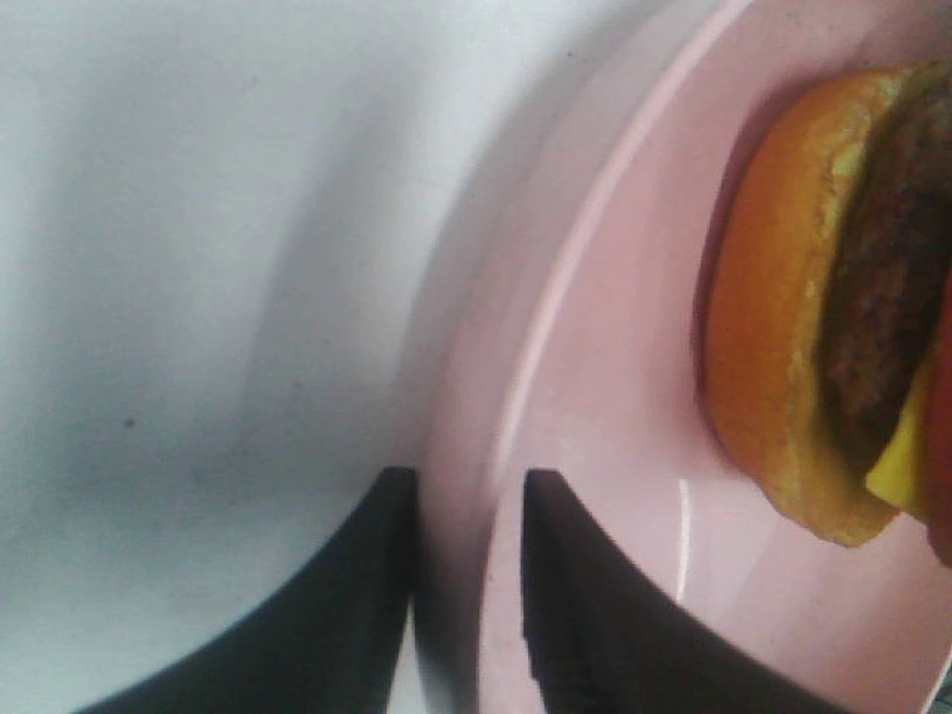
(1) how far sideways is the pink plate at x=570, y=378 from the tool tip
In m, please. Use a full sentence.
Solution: I need to move sideways to line up with the pink plate at x=570, y=378, and the move is 0.018 m right.
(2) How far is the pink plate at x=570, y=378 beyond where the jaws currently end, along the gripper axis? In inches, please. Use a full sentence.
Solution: To be level with the pink plate at x=570, y=378, the gripper must still advance 1.0 in.
